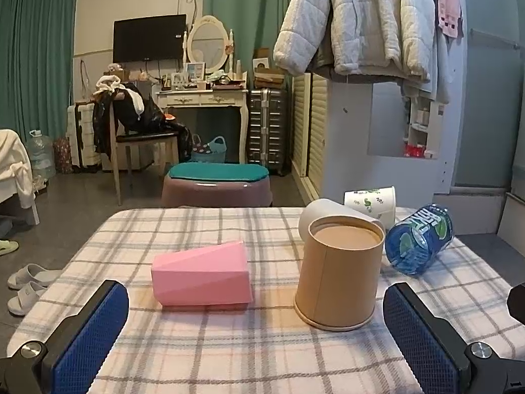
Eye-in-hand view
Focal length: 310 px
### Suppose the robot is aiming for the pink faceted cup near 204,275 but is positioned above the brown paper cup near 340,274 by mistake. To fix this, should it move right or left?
left

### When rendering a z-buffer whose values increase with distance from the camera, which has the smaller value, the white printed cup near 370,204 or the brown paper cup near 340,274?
the brown paper cup

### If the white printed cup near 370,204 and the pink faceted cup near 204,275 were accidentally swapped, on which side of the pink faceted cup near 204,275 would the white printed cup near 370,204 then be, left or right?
left

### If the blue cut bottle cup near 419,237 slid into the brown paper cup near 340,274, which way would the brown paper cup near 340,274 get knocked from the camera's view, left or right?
left

